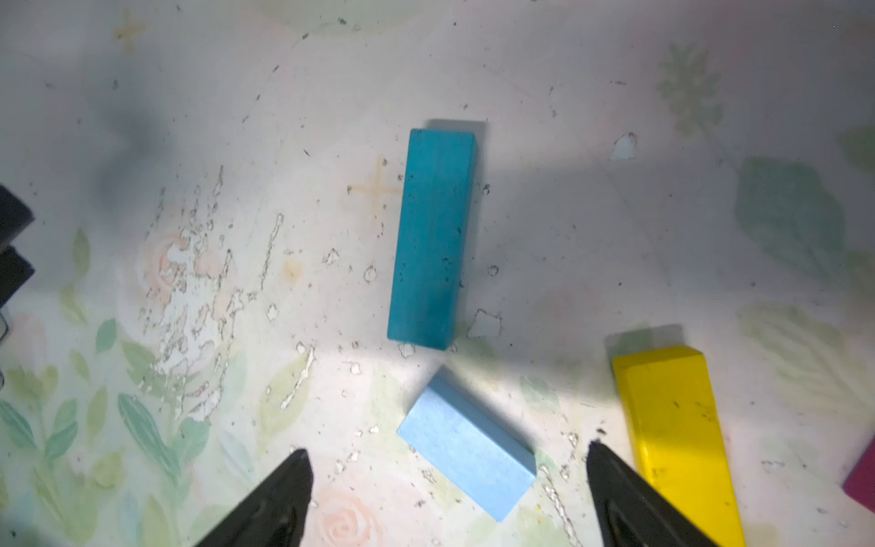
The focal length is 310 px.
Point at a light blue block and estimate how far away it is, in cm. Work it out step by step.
Pixel: (465, 450)
Endpoints: (444, 475), (497, 414)
Size in the image = √((497 - 444)² + (475 - 414)²) = 81 px
Real size ≈ 3.6 cm
Depth = focal length · real size / size in the image = 310 · 3.6 / 81 = 13.8 cm
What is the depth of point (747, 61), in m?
0.12
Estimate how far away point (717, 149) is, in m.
0.12
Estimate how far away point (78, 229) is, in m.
0.21
